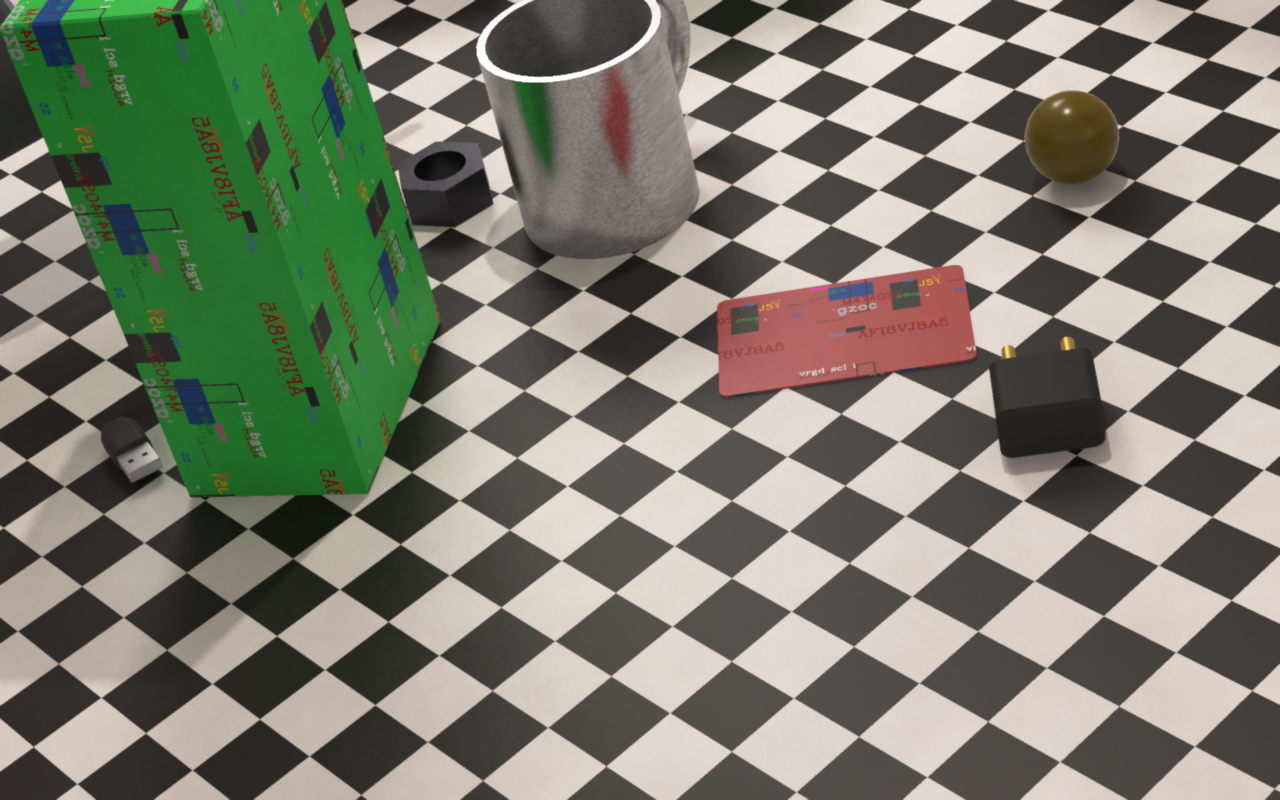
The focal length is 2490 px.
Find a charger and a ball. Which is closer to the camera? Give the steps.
Charger: at (1047, 401), depth: about 76.2 cm
Ball: at (1071, 137), depth: about 86.1 cm
Depths: 76.2 < 86.1
Answer: charger
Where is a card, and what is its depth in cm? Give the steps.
Position in the image: (844, 331)
Opposite edges: (718, 349), (969, 311)
Size in the image = sqrt((969 - 718)^2 + (349 - 311)^2) = 254 px
Real size: about 8.6 cm
Distance = focal length * real size / size in the image = 2490 * 8.6 / 254 = 84.3 cm
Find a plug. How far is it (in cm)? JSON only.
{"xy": [130, 448], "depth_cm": 85.9}
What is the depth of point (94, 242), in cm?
77.7
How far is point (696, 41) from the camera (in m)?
1.015
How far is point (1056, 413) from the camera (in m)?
0.762
